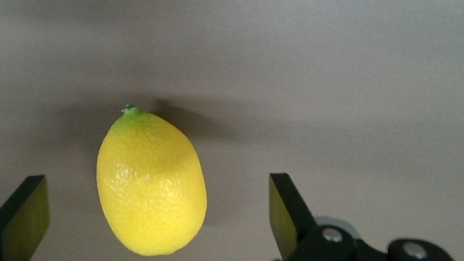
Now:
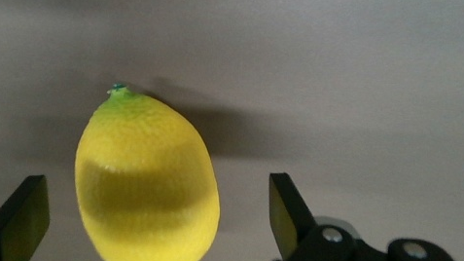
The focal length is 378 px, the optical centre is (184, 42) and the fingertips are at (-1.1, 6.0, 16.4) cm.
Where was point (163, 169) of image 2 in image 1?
[164, 168]
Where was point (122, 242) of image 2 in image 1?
[132, 222]
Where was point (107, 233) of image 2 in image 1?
[120, 216]
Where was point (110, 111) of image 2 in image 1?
[124, 125]
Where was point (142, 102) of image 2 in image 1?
[148, 118]
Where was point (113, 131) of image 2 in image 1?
[126, 140]
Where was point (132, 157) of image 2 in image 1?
[142, 158]
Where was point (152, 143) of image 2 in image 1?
[156, 148]
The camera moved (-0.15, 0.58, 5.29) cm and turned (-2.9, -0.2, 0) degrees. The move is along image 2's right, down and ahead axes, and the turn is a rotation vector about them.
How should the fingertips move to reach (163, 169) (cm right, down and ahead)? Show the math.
Match in image 1: (164, 168)
Lens distortion: small
With the camera's turn undone = (164, 168) rotated by (2.9, 0.2, 0) degrees = (166, 147)
Shift in y = 147 - 169 = -22 px
Pixels from centre = 147 - 42 = 105 px
Depth = (focal length · move down - pixels from centre · move ahead) / shift = (378 · 0.58 - 105 · 5.29) / (-22) = (219.24 - 555.45) / (-22) = -336.21 / (-22) = 15.3 cm
Right of the camera = (x - centre x) · depth / focal length = (163 - 184) · 15.3 / 378 = -0.8 cm
Down from the camera = (y - centre y) · depth / focal length = (169 - 42) · 15.3 / 378 = 5.1 cm
Offset = (right, down, depth) - fingertips = (-0.8, 5.1, 15.3) - (-1.1, 6.0, 16.4) = (0.3, -0.9, -1.1) cm
Between the fingers? yes
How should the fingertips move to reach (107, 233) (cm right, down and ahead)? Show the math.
Match in image 1: (120, 216)
Lens distortion: small
With the camera's turn undone = (120, 216) rotated by (2.9, 0.2, 0) degrees = (123, 193)
Shift in y = 193 - 233 = -40 px
Pixels from centre = 193 - 42 = 151 px
Depth = (focal length · move down - pixels from centre · move ahead) / shift = (378 · 0.58 - 151 · 5.29) / (-40) = (219.24 - 798.79) / (-40) = -579.55 / (-40) = 14.5 cm
Right of the camera = (x - centre x) · depth / focal length = (107 - 184) · 14.5 / 378 = -3.0 cm
Down from the camera = (y - centre y) · depth / focal length = (233 - 42) · 14.5 / 378 = 7.3 cm
Offset = (right, down, depth) - fingertips = (-3.0, 7.3, 14.5) - (-1.1, 6.0, 16.4) = (-1.9, 1.3, -1.9) cm
Between the fingers? maybe
